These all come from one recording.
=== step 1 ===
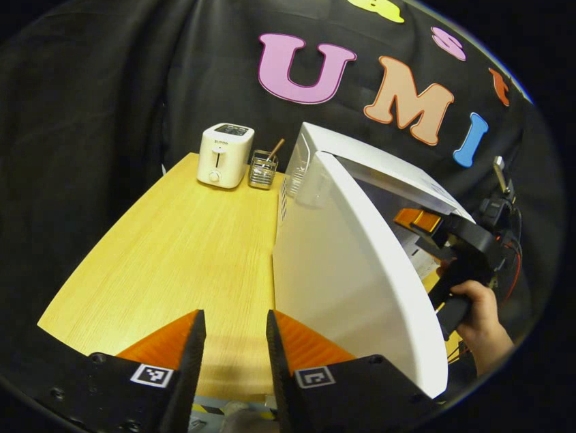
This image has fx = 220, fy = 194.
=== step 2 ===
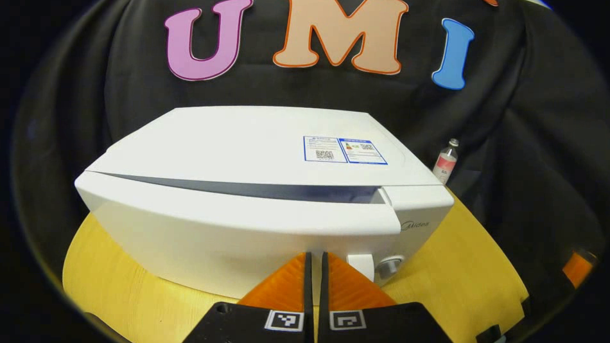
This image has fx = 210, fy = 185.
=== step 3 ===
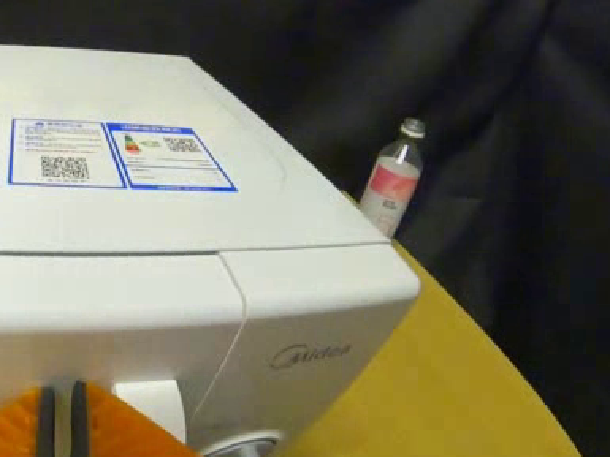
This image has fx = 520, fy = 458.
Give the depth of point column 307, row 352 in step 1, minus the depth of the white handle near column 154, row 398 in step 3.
-4.8cm
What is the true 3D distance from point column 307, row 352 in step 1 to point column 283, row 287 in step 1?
about 23.1cm
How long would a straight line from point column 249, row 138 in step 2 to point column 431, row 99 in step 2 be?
about 56.4cm
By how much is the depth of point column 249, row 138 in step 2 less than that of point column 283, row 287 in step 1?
9.5cm
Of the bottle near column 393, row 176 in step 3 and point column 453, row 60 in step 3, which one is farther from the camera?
point column 453, row 60 in step 3
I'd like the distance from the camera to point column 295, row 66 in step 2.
about 47.0cm
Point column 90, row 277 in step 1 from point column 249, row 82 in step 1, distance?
about 76.8cm
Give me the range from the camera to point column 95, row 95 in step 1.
about 25.9cm
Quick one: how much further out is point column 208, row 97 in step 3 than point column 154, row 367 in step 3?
about 13.2cm
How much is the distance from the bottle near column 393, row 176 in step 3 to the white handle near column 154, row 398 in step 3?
about 46.3cm
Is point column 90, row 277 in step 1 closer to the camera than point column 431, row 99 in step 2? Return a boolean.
true
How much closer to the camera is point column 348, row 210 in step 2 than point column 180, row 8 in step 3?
35.6cm
